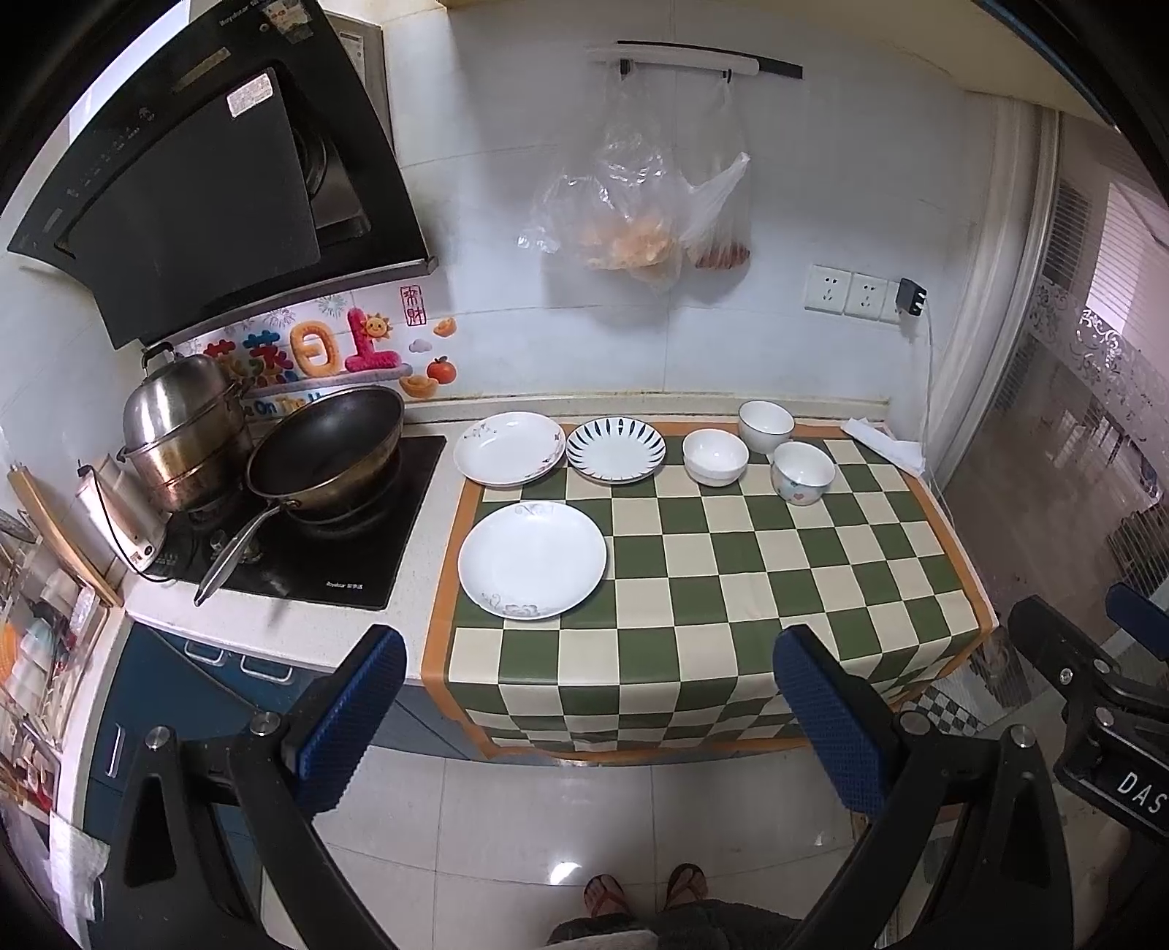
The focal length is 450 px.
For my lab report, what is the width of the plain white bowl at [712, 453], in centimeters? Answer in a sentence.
A gripper closing on the plain white bowl at [712, 453] needs an opening of about 11.1 cm.
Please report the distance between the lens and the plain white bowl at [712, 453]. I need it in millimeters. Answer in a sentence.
The distance between the lens and the plain white bowl at [712, 453] is 747 mm.
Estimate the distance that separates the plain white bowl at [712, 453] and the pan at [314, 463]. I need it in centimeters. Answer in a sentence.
The actual distance between the plain white bowl at [712, 453] and the pan at [314, 463] is close to 72.3 cm.
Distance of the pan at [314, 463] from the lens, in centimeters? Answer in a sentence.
In camera coordinates, the pan at [314, 463] has a depth of 71.8 cm.
